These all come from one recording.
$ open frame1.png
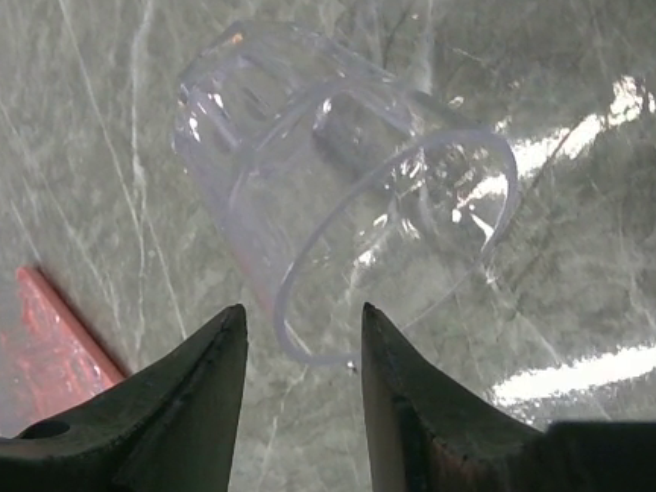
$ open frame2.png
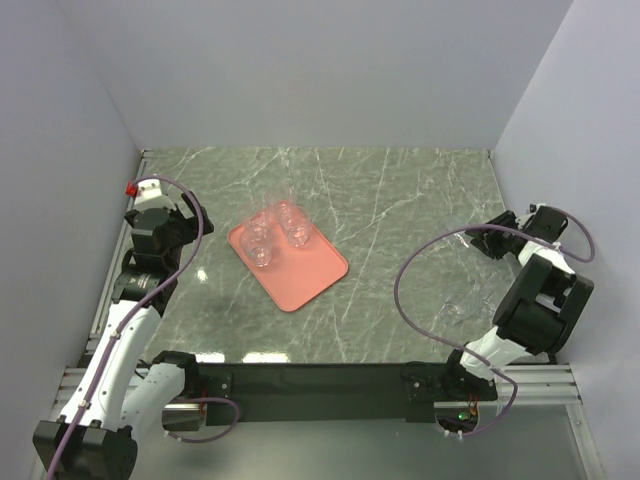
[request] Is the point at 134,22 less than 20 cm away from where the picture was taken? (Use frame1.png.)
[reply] nope
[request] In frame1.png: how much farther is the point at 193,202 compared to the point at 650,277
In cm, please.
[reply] 16.3 cm
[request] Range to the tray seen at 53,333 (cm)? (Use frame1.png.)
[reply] 56.5 cm
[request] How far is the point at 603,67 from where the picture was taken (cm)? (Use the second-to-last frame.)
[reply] 15.7 cm
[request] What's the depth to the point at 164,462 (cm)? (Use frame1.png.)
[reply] 7.8 cm
